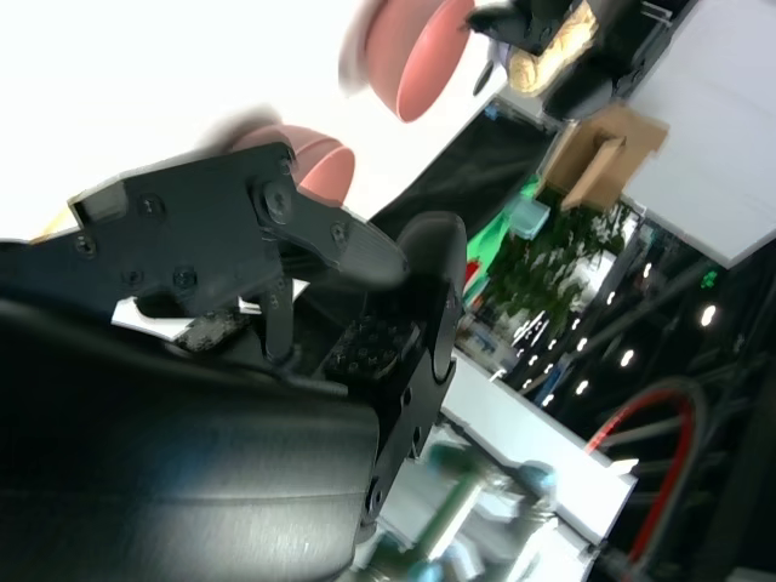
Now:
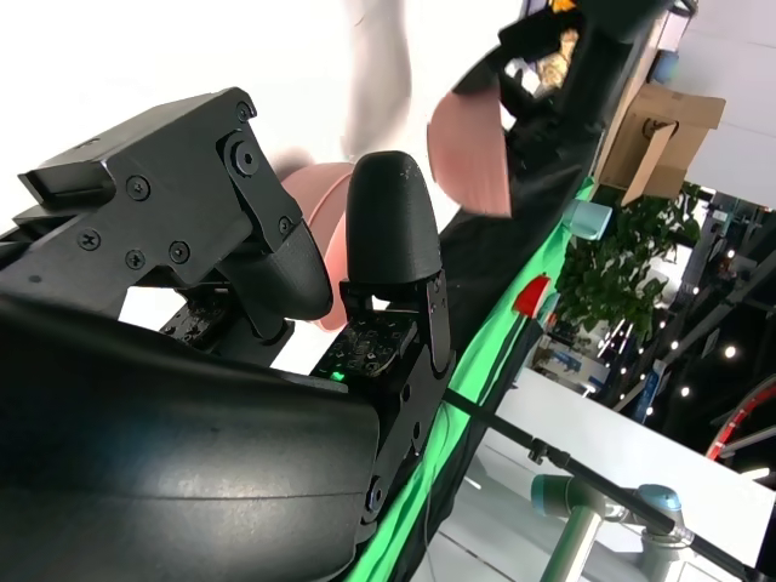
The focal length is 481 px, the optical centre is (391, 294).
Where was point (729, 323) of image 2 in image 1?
[632, 330]
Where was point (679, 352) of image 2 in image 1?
[585, 349]
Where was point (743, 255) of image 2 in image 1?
[658, 270]
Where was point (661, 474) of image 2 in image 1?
[546, 454]
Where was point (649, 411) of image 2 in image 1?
[549, 398]
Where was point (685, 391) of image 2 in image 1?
[583, 384]
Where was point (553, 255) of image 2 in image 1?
[489, 242]
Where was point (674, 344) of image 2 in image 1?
[583, 341]
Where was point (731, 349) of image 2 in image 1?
[629, 354]
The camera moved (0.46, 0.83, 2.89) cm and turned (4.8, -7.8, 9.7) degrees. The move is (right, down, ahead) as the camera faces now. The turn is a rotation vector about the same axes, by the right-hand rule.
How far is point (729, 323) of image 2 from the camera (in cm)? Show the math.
Match in image 1: (632, 330)
Lens distortion: small
With the camera's turn undone = (632, 330) rotated by (-4.8, 7.8, -9.7) degrees = (729, 325)
Disparity in y = 325 - 323 = 2 px, too small to triangulate
Estimated depth ≈ 452.4 cm
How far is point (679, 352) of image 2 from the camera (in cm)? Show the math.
Match in image 1: (585, 349)
Lens distortion: small
With the camera's turn undone = (585, 349) rotated by (-4.8, 7.8, -9.7) degrees = (679, 353)
Disparity in y = 353 - 352 = 1 px, too small to triangulate
Estimated depth ≈ 481.0 cm
